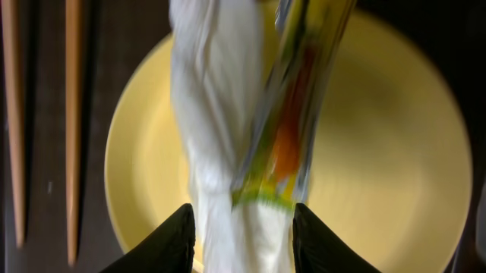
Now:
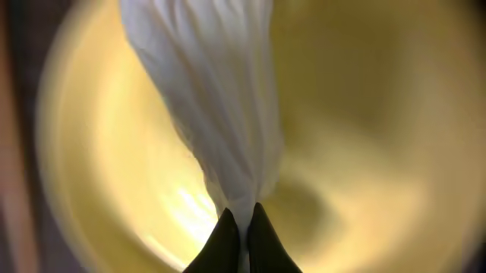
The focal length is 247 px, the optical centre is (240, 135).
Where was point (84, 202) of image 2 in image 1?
[123, 204]
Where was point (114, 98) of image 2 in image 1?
[157, 120]
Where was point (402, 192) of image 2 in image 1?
[398, 222]
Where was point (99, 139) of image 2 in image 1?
[141, 153]
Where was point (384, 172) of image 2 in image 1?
[383, 203]
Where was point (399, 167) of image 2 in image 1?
[396, 201]
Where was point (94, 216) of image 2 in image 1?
[130, 217]
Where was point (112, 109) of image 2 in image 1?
[155, 129]
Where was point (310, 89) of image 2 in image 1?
[322, 126]
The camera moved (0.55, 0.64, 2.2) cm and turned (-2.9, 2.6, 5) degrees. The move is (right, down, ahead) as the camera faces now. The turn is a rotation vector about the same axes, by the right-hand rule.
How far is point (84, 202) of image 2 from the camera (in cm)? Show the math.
Match in image 1: (123, 204)
Lens distortion: small
Without the rotation = (123, 204) rotated by (2.9, -2.6, -5) degrees = (117, 203)
Disparity in x = 117 - 84 = 33 px
Pixels from centre = 117 - 240 = -123 px
Depth = (focal length · move right - pixels from centre · move ahead) / disparity = (247 · 0.55 - (-123) · 2.2) / 33 = (135.85 - (-270.6)) / 33 = 406.45 / 33 = 12.3 cm
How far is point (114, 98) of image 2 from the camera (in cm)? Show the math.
Match in image 1: (157, 120)
Lens distortion: small
Without the rotation = (157, 120) rotated by (2.9, -2.6, -5) degrees = (142, 115)
Disparity in x = 142 - 114 = 28 px
Pixels from centre = 142 - 240 = -98 px
Depth = (focal length · move right - pixels from centre · move ahead) / disparity = (247 · 0.55 - (-98) · 2.2) / 28 = (135.85 - (-215.6)) / 28 = 351.45 / 28 = 12.6 cm
